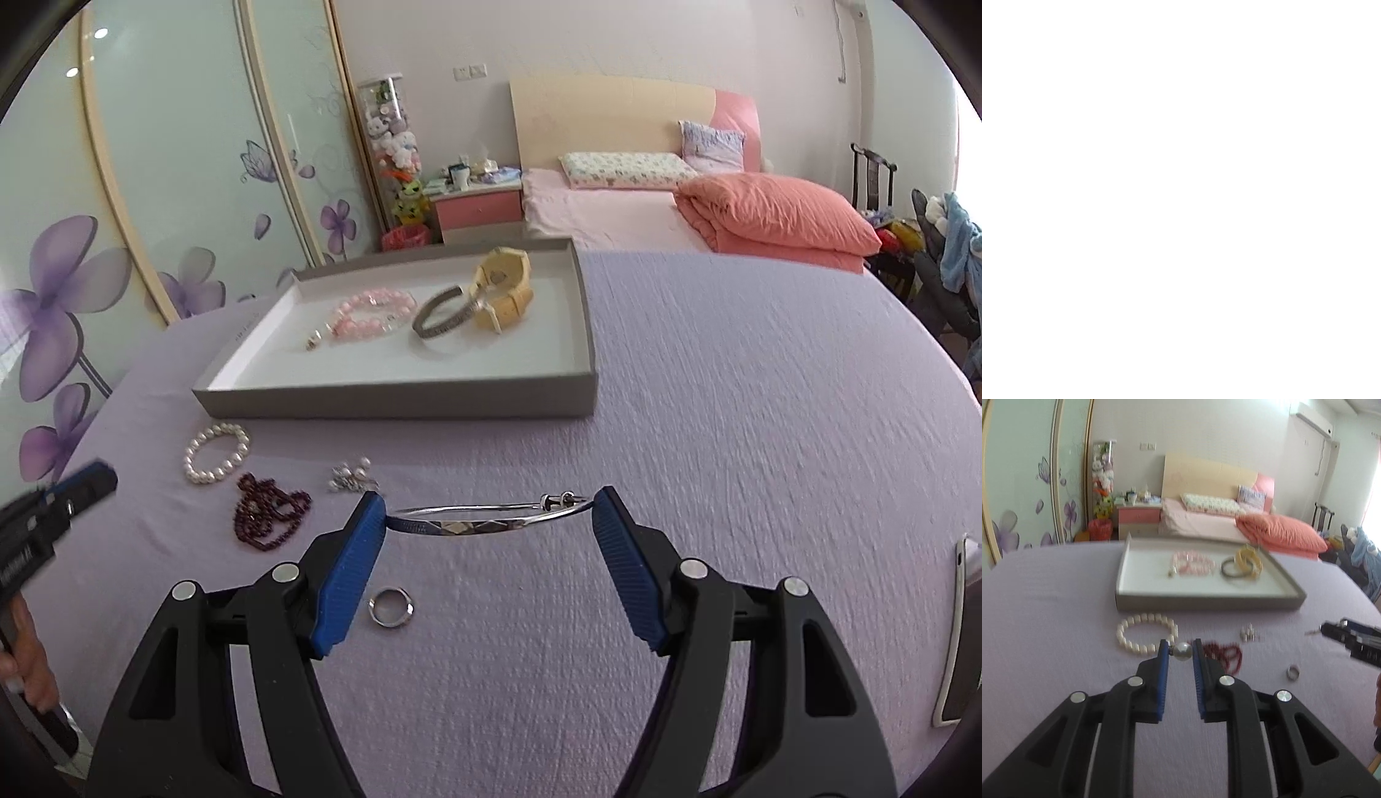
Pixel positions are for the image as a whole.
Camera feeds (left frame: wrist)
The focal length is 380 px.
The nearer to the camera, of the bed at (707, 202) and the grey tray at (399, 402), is the grey tray.
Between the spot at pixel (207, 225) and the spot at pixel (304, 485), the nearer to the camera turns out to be the spot at pixel (304, 485).
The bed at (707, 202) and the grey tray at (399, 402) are 51.8 inches apart.
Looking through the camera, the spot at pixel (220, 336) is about 15.6 inches away.
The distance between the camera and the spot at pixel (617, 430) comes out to 8.5 inches.
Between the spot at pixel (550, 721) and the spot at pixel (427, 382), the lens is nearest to the spot at pixel (550, 721).
